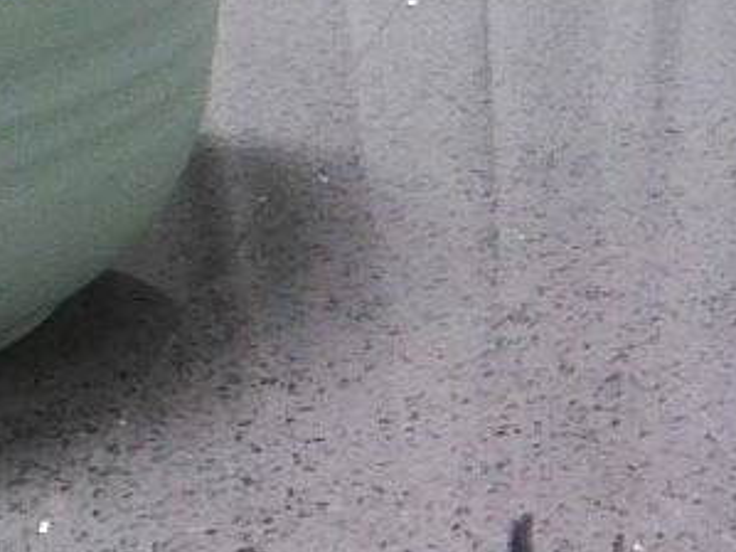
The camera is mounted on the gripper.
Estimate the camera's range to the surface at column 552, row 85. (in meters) 0.445
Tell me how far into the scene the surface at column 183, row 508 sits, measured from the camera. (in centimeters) 24.1
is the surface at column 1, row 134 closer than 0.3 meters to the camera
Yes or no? Yes.
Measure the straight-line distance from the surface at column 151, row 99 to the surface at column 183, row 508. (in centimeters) 8.6
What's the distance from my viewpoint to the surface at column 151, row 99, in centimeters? 26.2
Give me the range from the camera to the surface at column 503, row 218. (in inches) 13.7
